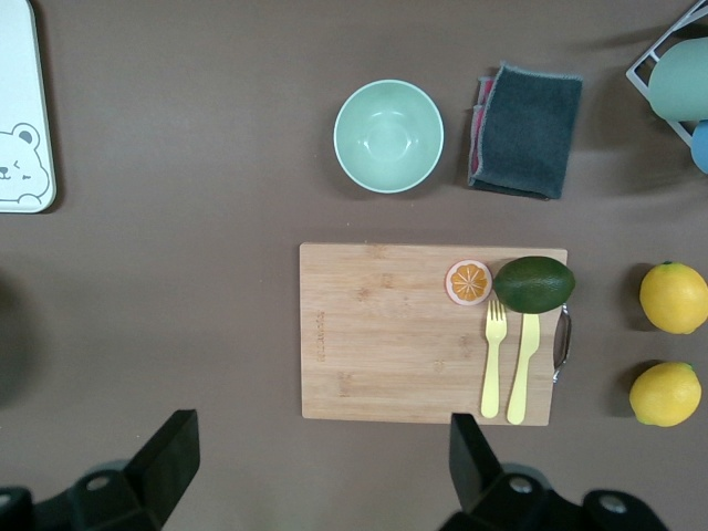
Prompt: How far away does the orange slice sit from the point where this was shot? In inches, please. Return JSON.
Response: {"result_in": 21.0}

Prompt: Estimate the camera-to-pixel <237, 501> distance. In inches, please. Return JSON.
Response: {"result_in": 24.6}

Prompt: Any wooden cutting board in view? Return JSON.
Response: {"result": true}

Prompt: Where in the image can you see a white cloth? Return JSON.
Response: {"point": null}

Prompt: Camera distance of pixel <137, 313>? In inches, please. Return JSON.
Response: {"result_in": 22.9}

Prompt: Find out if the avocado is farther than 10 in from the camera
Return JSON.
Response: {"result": true}

